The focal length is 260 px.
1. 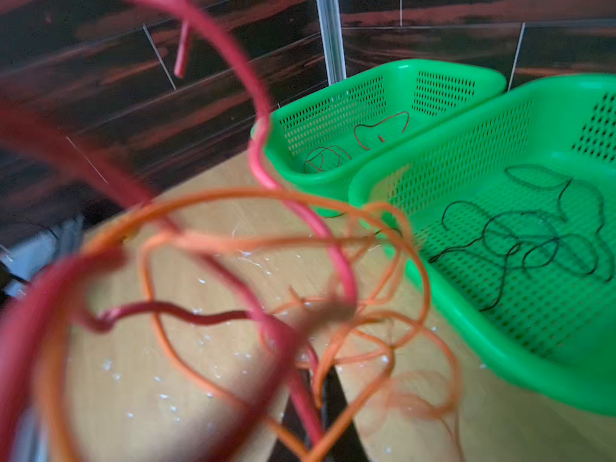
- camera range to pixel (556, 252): 10.6in
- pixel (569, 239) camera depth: 10.9in
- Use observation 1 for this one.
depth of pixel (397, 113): 21.5in
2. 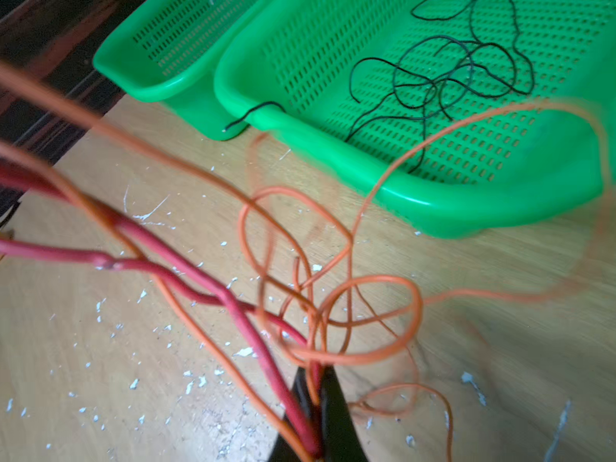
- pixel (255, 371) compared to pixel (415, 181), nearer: Pixel (415, 181)
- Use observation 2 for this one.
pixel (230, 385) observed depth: 7.7in
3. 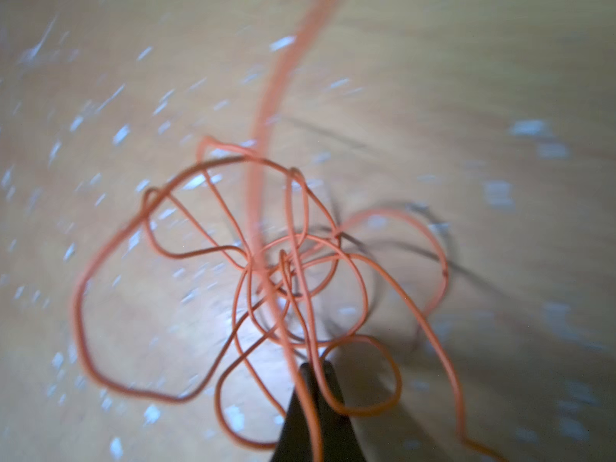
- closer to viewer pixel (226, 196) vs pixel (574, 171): Pixel (574, 171)
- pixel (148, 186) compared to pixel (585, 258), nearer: Pixel (585, 258)
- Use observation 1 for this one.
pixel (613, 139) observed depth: 12.3in
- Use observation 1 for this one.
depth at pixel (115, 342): 13.5in
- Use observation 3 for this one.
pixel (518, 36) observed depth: 3.8in
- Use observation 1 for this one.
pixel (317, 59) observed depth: 28.1in
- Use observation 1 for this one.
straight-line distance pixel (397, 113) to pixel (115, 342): 24.0in
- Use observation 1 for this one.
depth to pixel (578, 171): 13.3in
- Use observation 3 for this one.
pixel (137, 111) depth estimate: 6.6in
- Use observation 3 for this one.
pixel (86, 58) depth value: 7.6in
